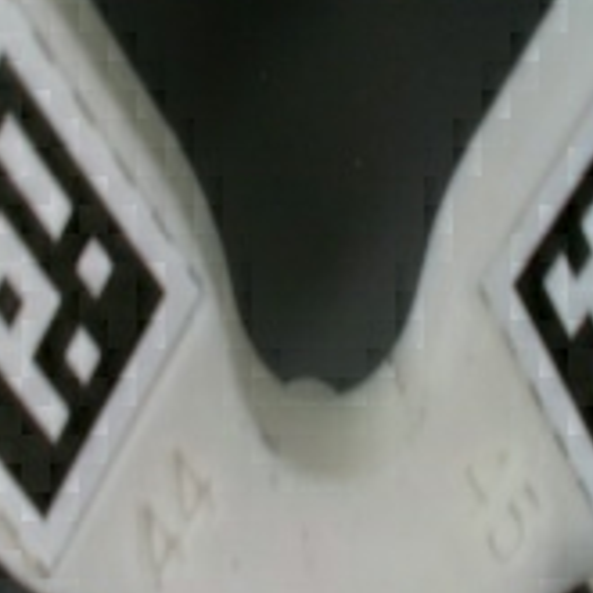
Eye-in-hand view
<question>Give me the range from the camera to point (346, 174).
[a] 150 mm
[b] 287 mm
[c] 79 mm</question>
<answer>a</answer>
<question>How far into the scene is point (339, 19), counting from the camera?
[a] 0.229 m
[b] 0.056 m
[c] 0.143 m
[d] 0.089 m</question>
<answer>c</answer>
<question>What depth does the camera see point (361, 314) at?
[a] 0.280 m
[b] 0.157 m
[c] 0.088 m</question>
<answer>b</answer>
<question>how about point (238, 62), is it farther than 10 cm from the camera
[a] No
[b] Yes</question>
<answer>b</answer>
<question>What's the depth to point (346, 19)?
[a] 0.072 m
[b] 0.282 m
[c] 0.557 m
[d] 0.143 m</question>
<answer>d</answer>
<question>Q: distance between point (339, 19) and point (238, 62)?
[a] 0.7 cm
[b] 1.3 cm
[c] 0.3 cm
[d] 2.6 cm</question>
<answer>d</answer>
